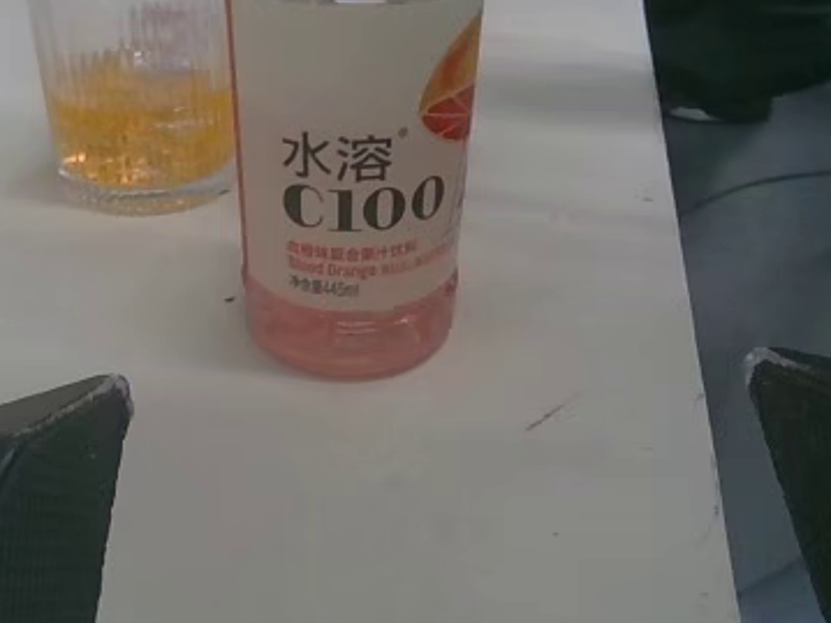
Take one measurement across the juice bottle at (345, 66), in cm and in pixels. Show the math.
True span ≈ 5.6 cm
Edges: (234, 66), (475, 66)
Span in the image = 475 - 234 = 241 px
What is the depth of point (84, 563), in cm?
8.4
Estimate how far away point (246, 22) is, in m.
0.206
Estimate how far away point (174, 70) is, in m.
0.296
